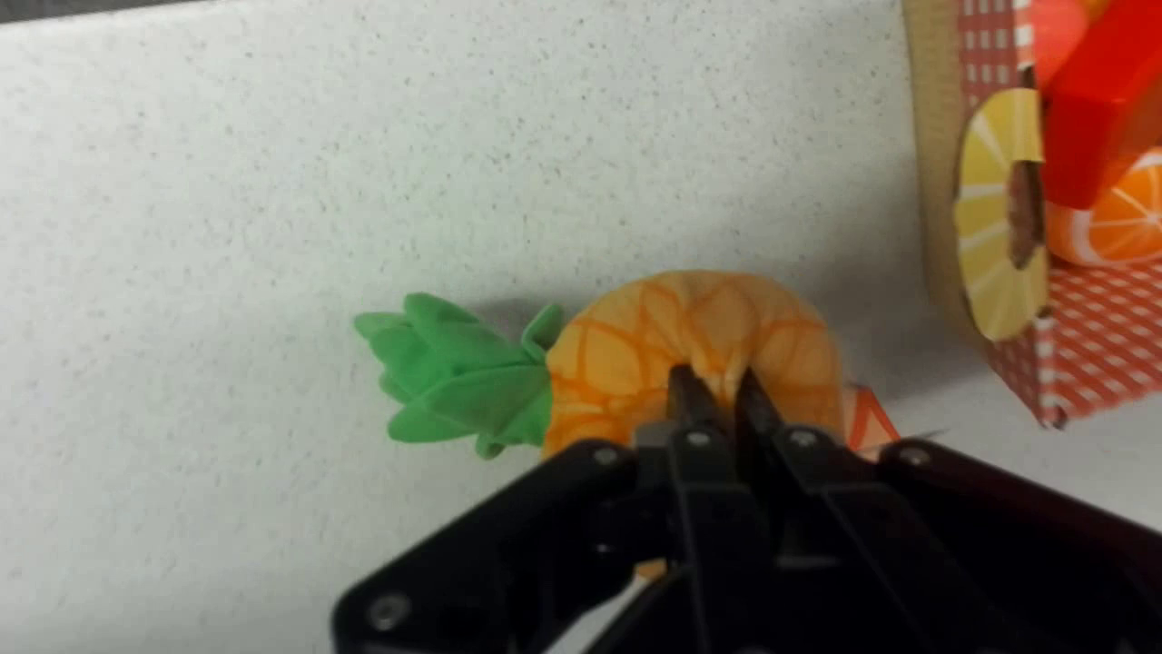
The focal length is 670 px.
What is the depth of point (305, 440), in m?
0.305
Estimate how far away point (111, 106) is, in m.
0.251
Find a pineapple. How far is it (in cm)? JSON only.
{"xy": [555, 389], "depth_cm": 18.2}
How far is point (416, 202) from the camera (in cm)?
27.9
